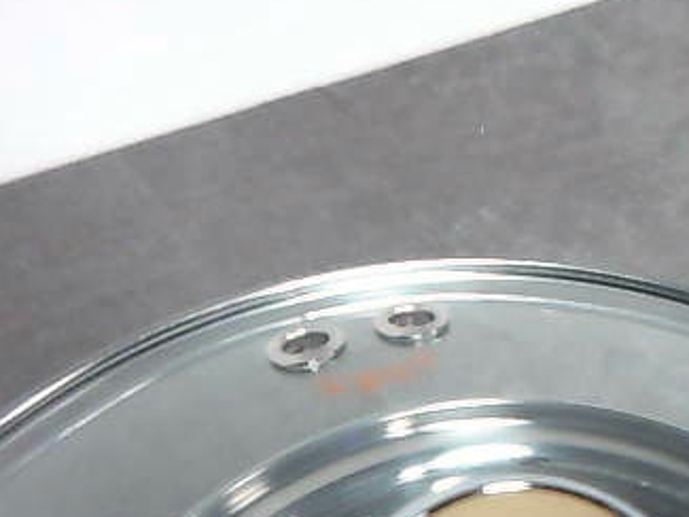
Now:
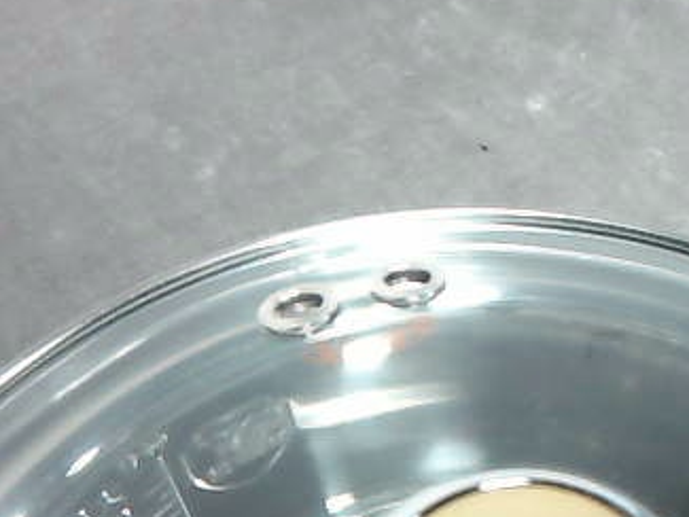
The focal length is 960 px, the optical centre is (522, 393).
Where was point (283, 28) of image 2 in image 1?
[344, 231]
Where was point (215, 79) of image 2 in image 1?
[288, 272]
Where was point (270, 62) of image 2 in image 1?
[333, 259]
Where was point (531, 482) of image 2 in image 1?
moved
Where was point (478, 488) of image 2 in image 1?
moved
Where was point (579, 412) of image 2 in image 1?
out of view
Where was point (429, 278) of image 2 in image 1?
moved
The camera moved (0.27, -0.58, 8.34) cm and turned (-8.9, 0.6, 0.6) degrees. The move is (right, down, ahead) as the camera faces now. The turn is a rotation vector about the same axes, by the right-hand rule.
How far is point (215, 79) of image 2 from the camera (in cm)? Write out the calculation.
In image 1: (288, 272)
Lens distortion: small
Without the rotation = (288, 272) rotated by (8.9, -0.6, -0.6) degrees = (267, 118)
Parallax in x = 267 - 215 = 52 px
Pixels from centre = 267 - 522 = -255 px
Depth = (focal length * move right - pixels from centre * move ahead) / parallax = (960 * 0.27 - (-255) * 8.34) / 52 = (259.2 - (-2126.7)) / 52 = 2385.9 / 52 = 45.9 cm
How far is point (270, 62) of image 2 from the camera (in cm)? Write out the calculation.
In image 1: (333, 259)
Lens distortion: small
Without the rotation = (333, 259) rotated by (8.9, -0.6, -0.6) degrees = (314, 104)
Parallax in x = 314 - 270 = 44 px
Pixels from centre = 314 - 522 = -208 px
Depth = (focal length * move right - pixels from centre * move ahead) / parallax = (960 * 0.27 - (-208) * 8.34) / 44 = (259.2 - (-1734.72)) / 44 = 1993.92 / 44 = 45.3 cm
